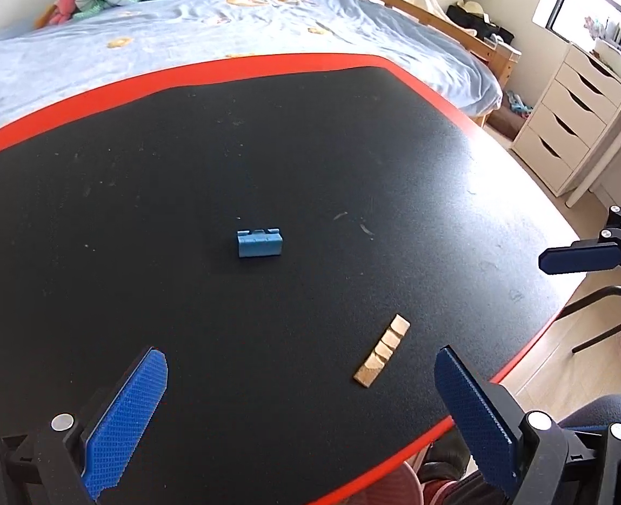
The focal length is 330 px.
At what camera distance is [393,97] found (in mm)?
438

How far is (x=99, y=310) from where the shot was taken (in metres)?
0.197

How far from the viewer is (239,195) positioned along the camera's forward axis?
27.8 cm

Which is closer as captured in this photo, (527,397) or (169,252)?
(169,252)

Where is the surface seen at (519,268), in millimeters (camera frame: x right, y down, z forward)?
(210, 15, 288)

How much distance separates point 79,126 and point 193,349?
0.312 m

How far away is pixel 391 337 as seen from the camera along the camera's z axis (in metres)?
0.221

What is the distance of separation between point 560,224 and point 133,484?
51.5 centimetres

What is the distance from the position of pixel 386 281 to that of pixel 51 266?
0.882 ft

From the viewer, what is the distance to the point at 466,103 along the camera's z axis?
76.5 cm

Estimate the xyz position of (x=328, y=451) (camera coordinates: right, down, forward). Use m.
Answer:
(0.011, 0.119, 0.174)

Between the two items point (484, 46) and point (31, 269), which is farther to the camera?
point (484, 46)

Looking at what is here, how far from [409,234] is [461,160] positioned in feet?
0.549

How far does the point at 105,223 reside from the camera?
238 mm

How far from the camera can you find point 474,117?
0.820 m

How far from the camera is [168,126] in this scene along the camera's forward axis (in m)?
0.319

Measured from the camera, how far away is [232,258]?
241 mm

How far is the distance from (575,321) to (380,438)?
44.84 inches

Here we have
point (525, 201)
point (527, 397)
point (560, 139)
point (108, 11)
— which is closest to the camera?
point (525, 201)

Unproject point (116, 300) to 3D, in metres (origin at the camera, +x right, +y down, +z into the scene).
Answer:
(-0.136, 0.033, 0.204)

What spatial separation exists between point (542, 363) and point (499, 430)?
0.988 m

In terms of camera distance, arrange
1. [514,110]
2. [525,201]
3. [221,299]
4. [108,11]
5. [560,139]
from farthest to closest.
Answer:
1. [514,110]
2. [560,139]
3. [108,11]
4. [525,201]
5. [221,299]

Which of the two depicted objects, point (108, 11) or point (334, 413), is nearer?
point (334, 413)
